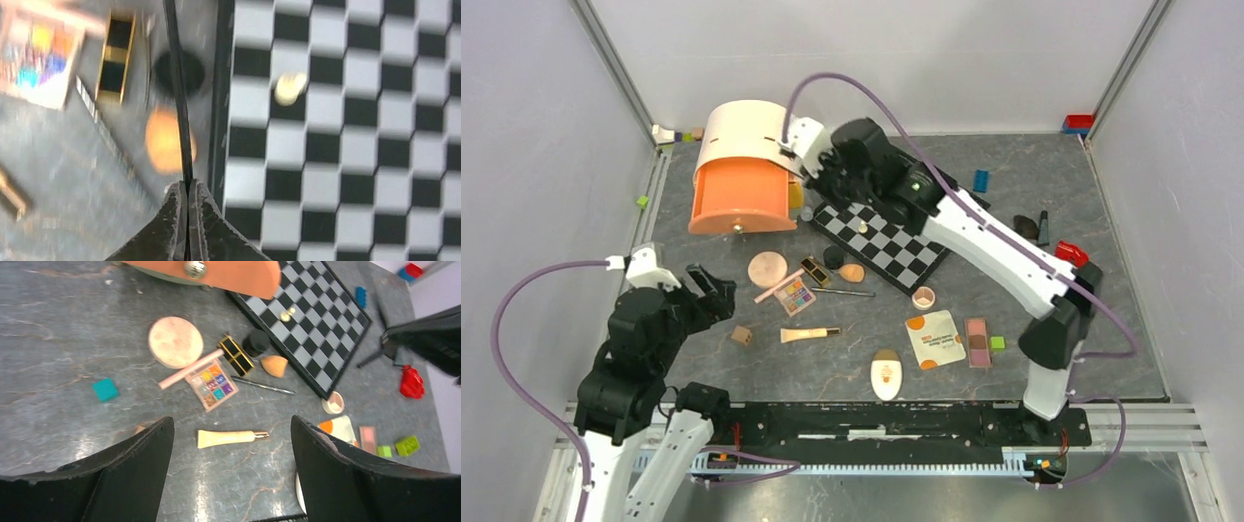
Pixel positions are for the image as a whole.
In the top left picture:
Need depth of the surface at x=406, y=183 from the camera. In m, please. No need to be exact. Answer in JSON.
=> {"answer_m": 0.40}
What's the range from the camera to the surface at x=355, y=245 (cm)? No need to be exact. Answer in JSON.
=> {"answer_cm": 39}
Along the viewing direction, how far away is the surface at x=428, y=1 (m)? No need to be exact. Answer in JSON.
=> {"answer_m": 0.42}
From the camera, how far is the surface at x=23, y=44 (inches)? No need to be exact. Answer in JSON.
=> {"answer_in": 13}
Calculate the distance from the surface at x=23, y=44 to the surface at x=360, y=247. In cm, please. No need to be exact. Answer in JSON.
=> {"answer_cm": 35}
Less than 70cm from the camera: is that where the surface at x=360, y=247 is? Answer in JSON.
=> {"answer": true}
